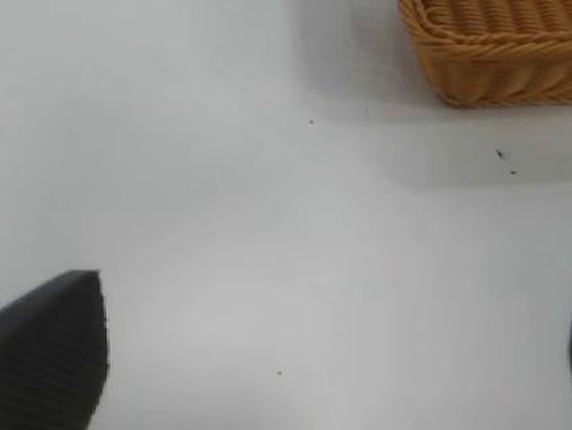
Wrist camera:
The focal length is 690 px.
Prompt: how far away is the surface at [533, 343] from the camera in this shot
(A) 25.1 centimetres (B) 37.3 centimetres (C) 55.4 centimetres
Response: B

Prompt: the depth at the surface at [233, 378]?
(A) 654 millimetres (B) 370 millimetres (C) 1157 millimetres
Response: B

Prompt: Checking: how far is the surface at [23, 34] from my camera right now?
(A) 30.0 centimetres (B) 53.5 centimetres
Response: B

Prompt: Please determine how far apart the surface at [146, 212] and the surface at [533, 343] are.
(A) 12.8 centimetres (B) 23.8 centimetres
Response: B

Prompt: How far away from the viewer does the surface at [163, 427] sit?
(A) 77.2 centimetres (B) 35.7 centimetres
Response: B

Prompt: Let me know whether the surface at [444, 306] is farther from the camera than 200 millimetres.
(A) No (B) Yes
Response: B

